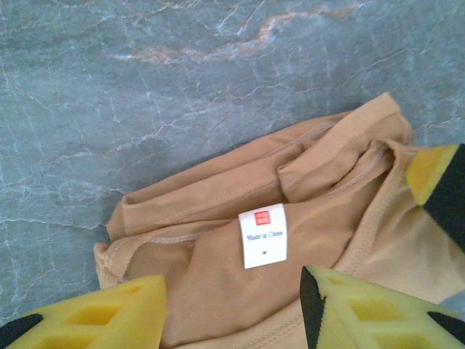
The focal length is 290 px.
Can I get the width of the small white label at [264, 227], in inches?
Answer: 1.0 inches
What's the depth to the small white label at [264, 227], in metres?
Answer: 0.158 metres
